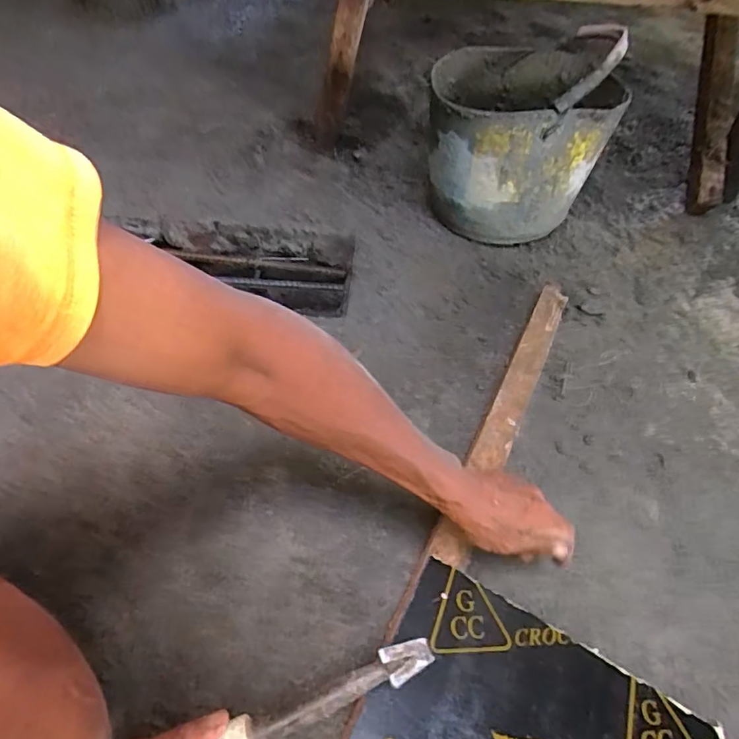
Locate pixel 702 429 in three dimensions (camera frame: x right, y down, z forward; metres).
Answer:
(0.464, 0.083, 0.710)

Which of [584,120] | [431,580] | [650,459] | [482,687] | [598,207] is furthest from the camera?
[598,207]

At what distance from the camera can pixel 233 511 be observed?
0.59 meters

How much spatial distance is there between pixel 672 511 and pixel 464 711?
365 mm

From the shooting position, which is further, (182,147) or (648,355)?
(182,147)

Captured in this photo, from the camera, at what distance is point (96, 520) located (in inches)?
22.42

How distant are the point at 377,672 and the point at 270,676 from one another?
14.5cm

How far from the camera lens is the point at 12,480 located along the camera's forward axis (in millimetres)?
590

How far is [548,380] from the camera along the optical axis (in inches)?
29.05

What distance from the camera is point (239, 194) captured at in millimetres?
969

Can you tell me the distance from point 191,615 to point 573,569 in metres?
0.42

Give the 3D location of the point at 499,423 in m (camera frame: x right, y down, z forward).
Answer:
(0.162, 0.067, 0.633)

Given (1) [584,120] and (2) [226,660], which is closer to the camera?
(2) [226,660]

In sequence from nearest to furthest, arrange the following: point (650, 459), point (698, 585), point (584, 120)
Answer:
point (698, 585)
point (650, 459)
point (584, 120)

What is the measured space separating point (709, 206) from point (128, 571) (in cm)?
114.5

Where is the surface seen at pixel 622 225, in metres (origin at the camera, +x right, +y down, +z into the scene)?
(0.487, -0.277, 0.980)

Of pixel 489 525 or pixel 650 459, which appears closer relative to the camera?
pixel 489 525

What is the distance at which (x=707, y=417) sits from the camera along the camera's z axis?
0.72 m

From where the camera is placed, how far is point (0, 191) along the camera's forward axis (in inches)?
7.22

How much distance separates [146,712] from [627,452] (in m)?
0.62

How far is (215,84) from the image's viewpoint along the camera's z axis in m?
1.26

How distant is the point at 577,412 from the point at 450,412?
179 mm

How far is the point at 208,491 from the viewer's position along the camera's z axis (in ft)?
1.99
